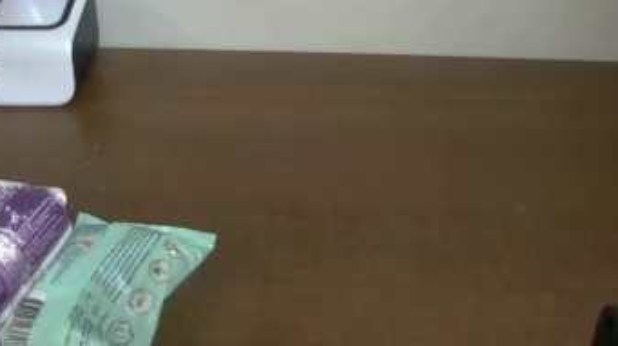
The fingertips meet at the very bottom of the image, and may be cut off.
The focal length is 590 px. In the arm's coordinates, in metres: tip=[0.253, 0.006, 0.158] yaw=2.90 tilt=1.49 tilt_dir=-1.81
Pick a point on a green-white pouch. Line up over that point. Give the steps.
Green-white pouch: pixel (78, 332)
Spot straight below the gripper: below the picture
Gap right in the picture ~ -0.093 m
Gap up in the picture ~ 0.112 m
Picture right, in the arm's axes = (cos(yaw), sin(yaw)) = (cos(2.90), sin(2.90)) = (-0.971, 0.239)
Picture up, in the arm's axes = (-sin(yaw), cos(yaw)) = (-0.239, -0.971)
Move = gap right * picture right + gap up * picture up = -0.093 * (-0.971, 0.239) + 0.112 * (-0.239, -0.971) = (0.064, -0.131) m
New position = tip + move = (0.253, 0.006) + (0.064, -0.131) = (0.317, -0.125) m
Distance to move = sqrt(0.064**2 + (-0.131)**2) = 0.146 m
Lined up before the move (within 0.02 m)? 0.146 >= 0.02, so no
